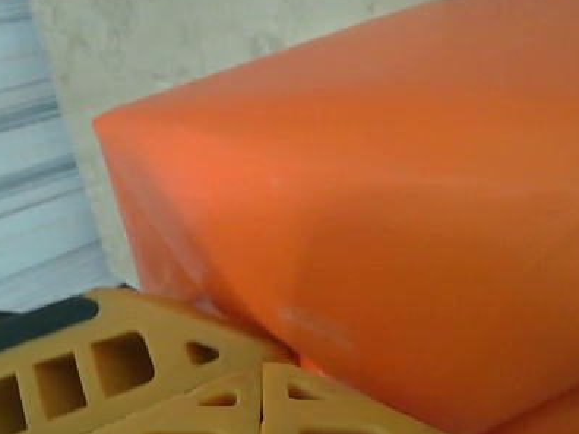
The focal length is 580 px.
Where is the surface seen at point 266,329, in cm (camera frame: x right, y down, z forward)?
(-0.4, 2.1, 11.1)

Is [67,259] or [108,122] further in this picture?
[67,259]

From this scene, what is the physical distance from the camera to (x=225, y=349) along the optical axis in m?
0.108

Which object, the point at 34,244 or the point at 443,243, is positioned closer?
the point at 443,243

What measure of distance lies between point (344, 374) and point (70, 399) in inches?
2.02

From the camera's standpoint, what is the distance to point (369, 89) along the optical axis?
8.8cm

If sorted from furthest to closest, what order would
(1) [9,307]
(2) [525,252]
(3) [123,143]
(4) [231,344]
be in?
(1) [9,307], (3) [123,143], (4) [231,344], (2) [525,252]

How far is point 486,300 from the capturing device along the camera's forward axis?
6.6 centimetres

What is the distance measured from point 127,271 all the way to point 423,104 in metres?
0.627

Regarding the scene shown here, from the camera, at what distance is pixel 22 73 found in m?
0.636

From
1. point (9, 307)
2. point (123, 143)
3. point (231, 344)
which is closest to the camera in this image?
point (231, 344)

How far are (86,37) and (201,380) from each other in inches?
18.81

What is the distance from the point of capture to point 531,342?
64 millimetres

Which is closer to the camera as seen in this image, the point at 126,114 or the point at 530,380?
the point at 530,380

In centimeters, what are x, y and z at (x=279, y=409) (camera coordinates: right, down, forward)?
(-0.1, 2.5, 7.7)

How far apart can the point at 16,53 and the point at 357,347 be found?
0.660 meters

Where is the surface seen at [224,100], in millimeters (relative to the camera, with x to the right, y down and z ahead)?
(-13, -24, 115)

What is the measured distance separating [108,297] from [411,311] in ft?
0.203

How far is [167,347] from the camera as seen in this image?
0.353ft

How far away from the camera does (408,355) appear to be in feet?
0.264

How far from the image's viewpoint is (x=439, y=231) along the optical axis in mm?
66

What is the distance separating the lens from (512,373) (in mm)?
68
